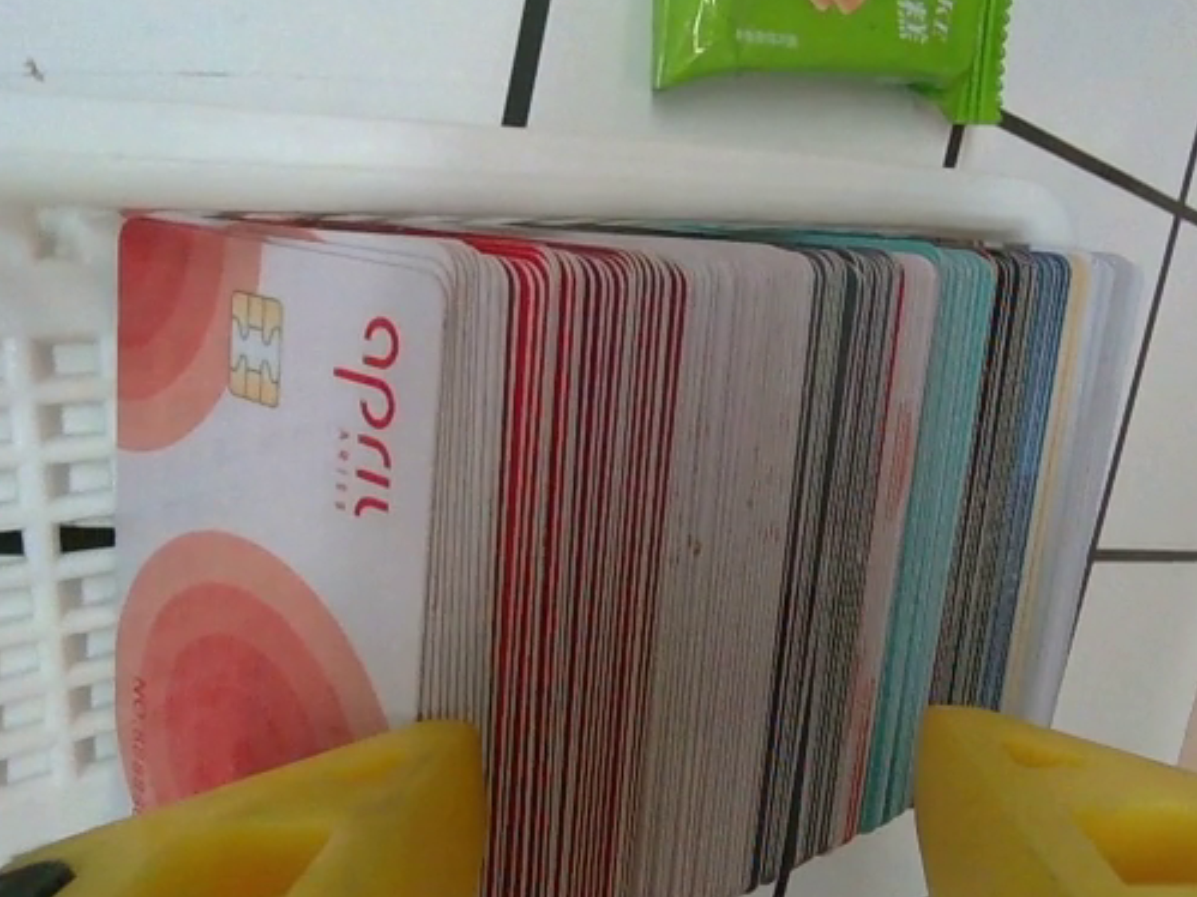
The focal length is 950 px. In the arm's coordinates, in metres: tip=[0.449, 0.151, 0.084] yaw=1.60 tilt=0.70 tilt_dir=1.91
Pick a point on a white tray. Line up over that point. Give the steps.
White tray: at (3, 428)
Going straight down, the gripper lands at: (633, 717)
Error right in the picture ≈ -0.048 m
Error up in the picture ≈ 0.029 m
Picture right, in the arm's axes = (cos(yaw), sin(yaw)) = (cos(1.60), sin(1.60)) = (-0.029, 1.000)
Picture up, in the arm's axes = (-sin(yaw), cos(yaw)) = (-1.000, -0.029)
Move = error right * picture right + error up * picture up = -0.048 * (-0.029, 1.000) + 0.029 * (-1.000, -0.029) = (-0.028, -0.049) m
New position = tip + move = (0.449, 0.151) + (-0.028, -0.049) = (0.421, 0.102) m
Distance to move = sqrt((-0.028)^2 + (-0.049)^2) = 0.056 m
Lined up before the move (within 0.02 m)? 0.056 >= 0.02, so no
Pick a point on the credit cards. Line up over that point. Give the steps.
Credit cards: at (627, 572)
Going straight down, the gripper lands at: (633, 717)
Error right in the picture ≈ -0.001 m
Error up in the picture ≈ 0.017 m
Picture right, in the arm's axes = (cos(yaw), sin(yaw)) = (cos(1.60), sin(1.60)) = (-0.029, 1.000)
Picture up, in the arm's axes = (-sin(yaw), cos(yaw)) = (-1.000, -0.029)
Move = error right * picture right + error up * picture up = -0.001 * (-0.029, 1.000) + 0.017 * (-1.000, -0.029) = (-0.017, -0.001) m
New position = tip + move = (0.449, 0.151) + (-0.017, -0.001) = (0.432, 0.150) m
Distance to move = sqrt((-0.017)^2 + (-0.001)^2) = 0.017 m
Lined up before the move (within 0.02 m)? 0.017 < 0.02, so yes
